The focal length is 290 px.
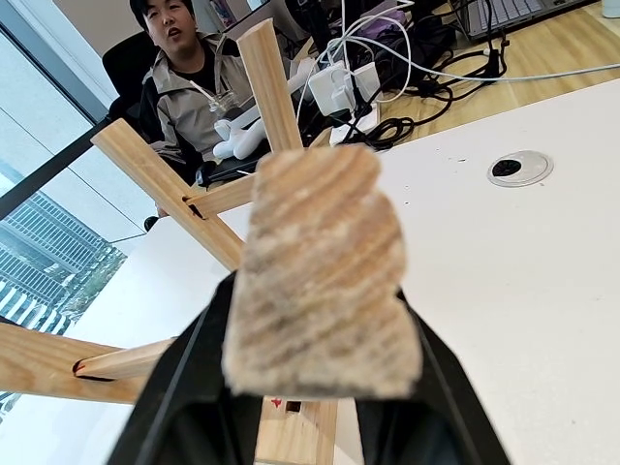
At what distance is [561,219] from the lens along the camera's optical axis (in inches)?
9.29

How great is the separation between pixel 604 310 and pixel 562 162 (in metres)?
0.152

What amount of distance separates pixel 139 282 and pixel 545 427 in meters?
0.540

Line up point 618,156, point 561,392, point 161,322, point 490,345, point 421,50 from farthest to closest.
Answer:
point 421,50 > point 161,322 > point 618,156 > point 490,345 > point 561,392

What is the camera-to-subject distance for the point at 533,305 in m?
0.206

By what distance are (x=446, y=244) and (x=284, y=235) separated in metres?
0.247

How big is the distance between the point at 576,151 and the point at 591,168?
0.026 meters

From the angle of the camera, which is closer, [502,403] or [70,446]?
[502,403]

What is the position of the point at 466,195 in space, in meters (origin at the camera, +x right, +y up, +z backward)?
(0.157, 0.055, -0.296)

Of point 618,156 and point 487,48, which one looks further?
point 487,48

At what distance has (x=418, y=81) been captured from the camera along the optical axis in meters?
0.518

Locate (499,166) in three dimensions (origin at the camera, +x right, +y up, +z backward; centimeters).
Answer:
(19.3, 8.5, -30.0)

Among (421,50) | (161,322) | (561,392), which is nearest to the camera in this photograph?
(561,392)

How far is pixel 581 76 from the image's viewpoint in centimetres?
33.4

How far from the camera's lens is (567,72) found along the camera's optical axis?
13.84 inches

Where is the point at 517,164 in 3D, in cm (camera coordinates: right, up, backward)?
(20.6, 8.5, -29.1)

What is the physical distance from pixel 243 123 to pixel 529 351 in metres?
0.688

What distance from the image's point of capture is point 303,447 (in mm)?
192

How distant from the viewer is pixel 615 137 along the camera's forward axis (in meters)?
0.258

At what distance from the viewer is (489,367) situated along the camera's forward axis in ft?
0.639

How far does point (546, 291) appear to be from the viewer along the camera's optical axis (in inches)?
8.19

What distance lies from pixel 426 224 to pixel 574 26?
0.413 metres

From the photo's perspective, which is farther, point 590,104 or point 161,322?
point 161,322
